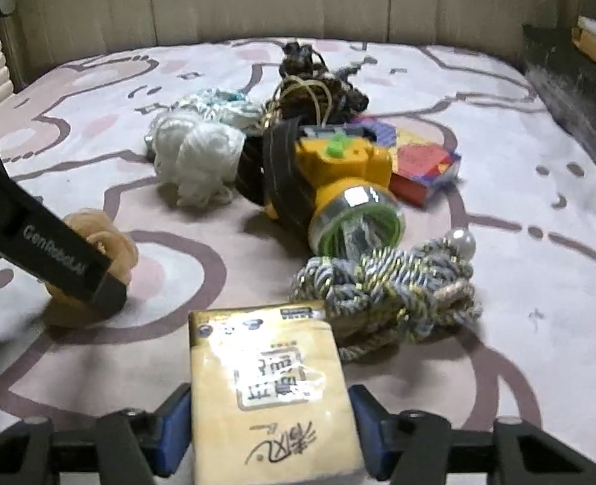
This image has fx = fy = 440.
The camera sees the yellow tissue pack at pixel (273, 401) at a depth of 11.9 cm.
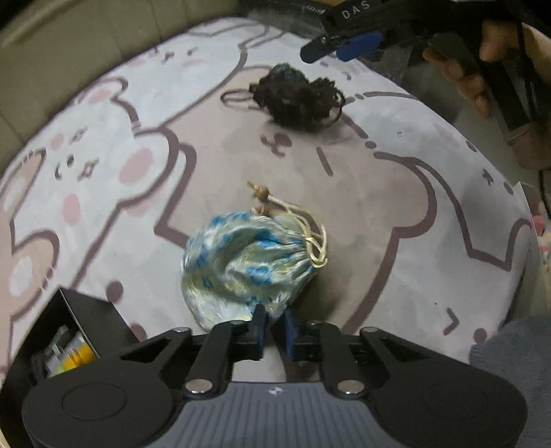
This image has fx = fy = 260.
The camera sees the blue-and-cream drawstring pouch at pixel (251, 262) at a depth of 15.0 cm.
